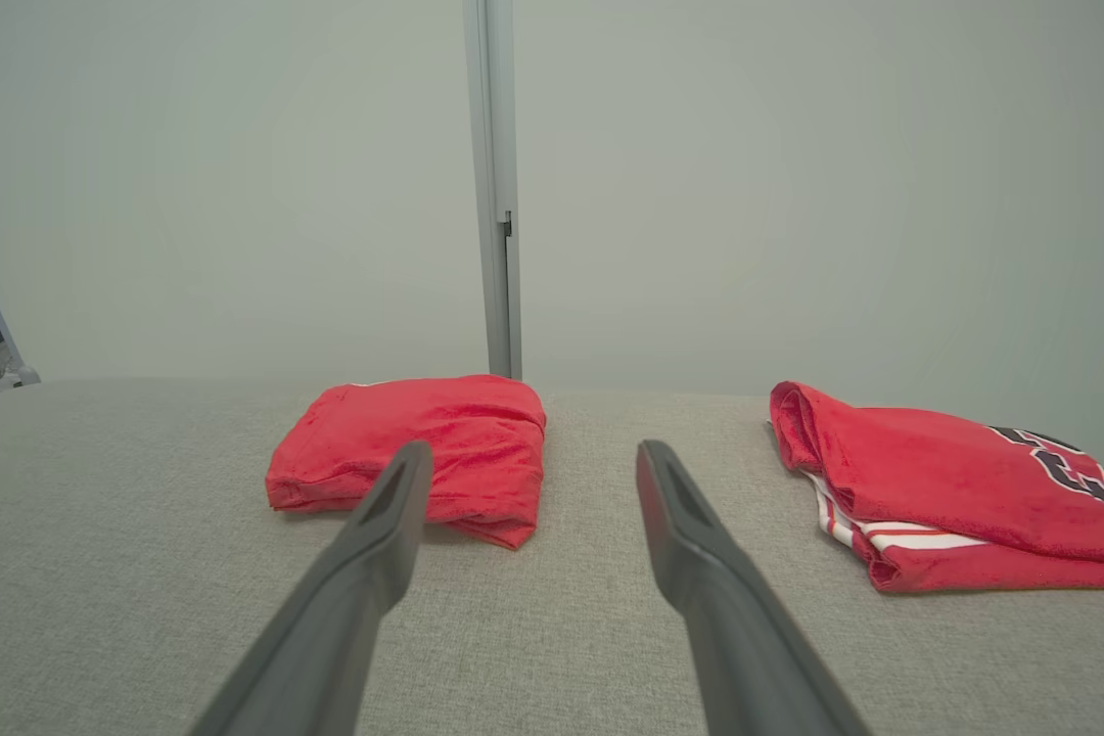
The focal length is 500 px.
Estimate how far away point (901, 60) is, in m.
0.572
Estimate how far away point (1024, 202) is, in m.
0.607
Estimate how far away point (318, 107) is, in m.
0.713
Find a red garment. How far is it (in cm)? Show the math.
Pixel: (471, 415)
Edges: (293, 427), (542, 468)
Size in pixels = sqrt((542 - 293)**2 + (468 - 427)**2) = 252 px
Physical size ~ 16.3 cm
Distance from the camera = focal length * physical size / size in pixels = 500 * 16.3 / 252 = 32.3 cm
